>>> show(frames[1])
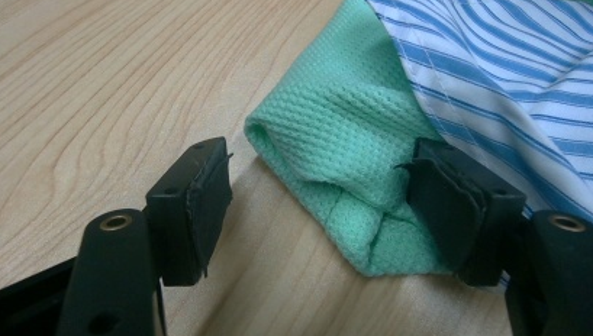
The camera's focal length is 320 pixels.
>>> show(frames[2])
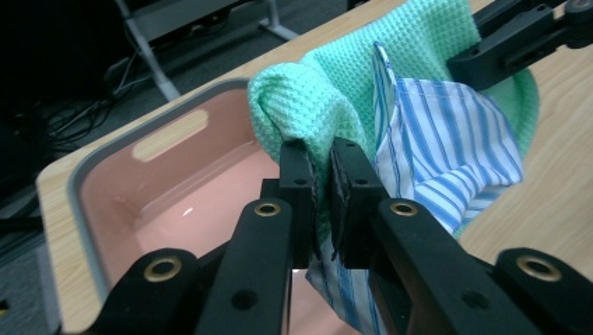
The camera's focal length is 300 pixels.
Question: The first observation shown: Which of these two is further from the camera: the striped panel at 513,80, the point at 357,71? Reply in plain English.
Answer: Seen from the camera, of the striped panel at 513,80 and the point at 357,71 the further one is the striped panel at 513,80.

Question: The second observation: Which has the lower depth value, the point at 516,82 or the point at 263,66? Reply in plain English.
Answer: Looking at the point at 516,82 and the point at 263,66, the camera sits closer to the point at 516,82.

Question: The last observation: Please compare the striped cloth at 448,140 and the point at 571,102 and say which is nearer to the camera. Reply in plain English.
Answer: Of the striped cloth at 448,140 and the point at 571,102, nearest the camera position is the striped cloth at 448,140.

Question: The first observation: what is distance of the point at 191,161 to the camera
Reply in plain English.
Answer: Measured from the camera, the point at 191,161 is 0.080 m away.

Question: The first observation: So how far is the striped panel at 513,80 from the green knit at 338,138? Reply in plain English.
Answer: Measured point to point, the striped panel at 513,80 and the green knit at 338,138 are 0.073 m apart.

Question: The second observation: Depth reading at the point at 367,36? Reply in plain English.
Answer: The scene depth at the point at 367,36 is 0.134 m.

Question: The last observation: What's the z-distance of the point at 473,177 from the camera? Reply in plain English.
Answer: Relative to the camera, the point at 473,177 sits at a depth of 0.130 m.

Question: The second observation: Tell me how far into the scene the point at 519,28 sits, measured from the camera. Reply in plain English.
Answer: The camera is separated from the point at 519,28 by 0.124 m.

